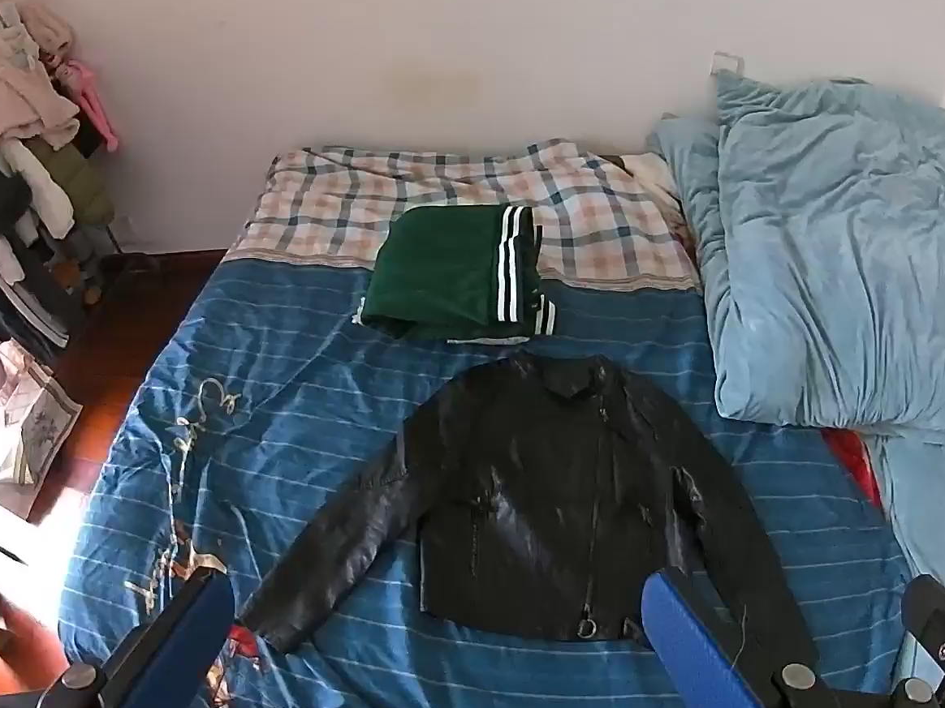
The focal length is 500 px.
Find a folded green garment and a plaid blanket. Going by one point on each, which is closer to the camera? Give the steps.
Folded green garment: at (455, 272), depth ~ 85.6 cm
Plaid blanket: at (602, 221), depth ~ 111.4 cm
Comparison: 85.6 < 111.4
Closer to the camera: folded green garment
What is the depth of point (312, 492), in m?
0.851
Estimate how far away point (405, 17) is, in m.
1.004
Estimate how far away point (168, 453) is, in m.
0.883
